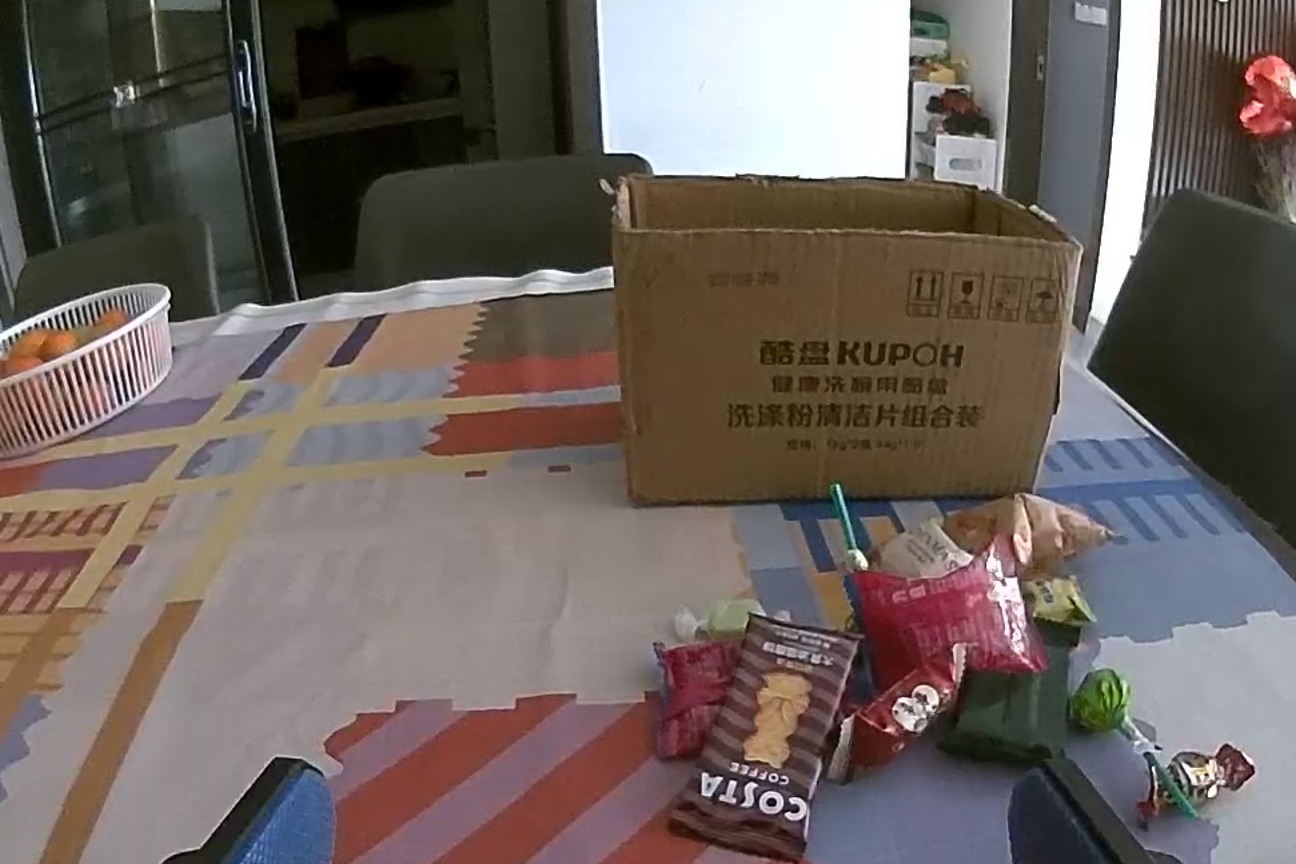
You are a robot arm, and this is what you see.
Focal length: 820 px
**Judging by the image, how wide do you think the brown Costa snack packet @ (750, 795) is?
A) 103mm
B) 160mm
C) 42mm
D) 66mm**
C

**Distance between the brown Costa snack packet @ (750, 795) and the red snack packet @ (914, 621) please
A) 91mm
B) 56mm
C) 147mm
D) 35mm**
A

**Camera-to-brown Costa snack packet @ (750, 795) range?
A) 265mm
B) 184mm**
A

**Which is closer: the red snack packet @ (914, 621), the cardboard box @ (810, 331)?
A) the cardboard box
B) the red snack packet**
B

